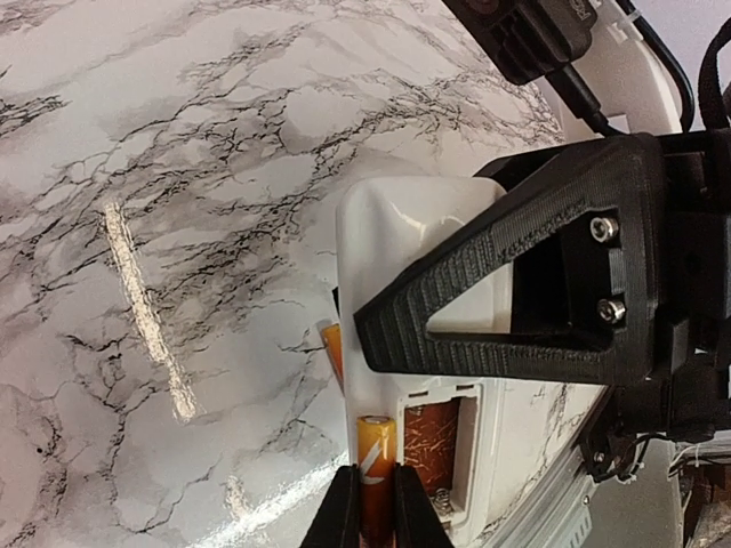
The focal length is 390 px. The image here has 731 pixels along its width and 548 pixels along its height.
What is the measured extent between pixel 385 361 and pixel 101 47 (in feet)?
0.850

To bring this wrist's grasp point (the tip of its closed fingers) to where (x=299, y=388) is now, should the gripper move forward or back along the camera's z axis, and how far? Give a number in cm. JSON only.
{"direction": "forward", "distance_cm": 10.6}

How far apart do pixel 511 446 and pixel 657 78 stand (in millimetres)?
270

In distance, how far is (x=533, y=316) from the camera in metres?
0.115

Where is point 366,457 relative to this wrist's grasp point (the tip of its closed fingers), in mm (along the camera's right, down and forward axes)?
(-3, -9, -3)

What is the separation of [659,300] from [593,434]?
0.322 m

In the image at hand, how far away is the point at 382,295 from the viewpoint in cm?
8.7

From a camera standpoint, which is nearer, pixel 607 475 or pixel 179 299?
pixel 179 299

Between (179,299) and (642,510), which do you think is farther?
(642,510)

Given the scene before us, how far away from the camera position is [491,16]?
0.095m

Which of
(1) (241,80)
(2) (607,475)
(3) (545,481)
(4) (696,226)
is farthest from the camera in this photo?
(2) (607,475)

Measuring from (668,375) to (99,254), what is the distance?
9.16 inches

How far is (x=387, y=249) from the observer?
0.090 meters

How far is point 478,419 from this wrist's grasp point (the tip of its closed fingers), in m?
0.034

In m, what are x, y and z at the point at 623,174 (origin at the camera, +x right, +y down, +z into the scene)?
(0.058, -0.025, 0.074)

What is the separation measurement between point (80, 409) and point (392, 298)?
6.26 inches

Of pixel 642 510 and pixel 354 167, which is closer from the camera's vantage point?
pixel 354 167

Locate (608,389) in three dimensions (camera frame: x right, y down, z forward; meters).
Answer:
(0.270, 0.123, 0.374)

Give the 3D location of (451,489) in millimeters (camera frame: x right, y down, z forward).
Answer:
(27, 70, 116)

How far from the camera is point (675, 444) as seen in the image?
0.493m

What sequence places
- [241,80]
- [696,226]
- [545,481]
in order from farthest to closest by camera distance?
[545,481] → [241,80] → [696,226]

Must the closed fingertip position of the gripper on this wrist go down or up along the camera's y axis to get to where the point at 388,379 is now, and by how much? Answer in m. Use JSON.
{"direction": "up", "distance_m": 0.028}

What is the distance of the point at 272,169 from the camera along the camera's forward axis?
0.221m

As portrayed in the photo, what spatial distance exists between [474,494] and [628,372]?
62mm

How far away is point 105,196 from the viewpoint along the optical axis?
0.165 metres

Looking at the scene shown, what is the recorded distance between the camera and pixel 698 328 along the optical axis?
81 millimetres

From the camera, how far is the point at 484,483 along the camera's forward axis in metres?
0.111
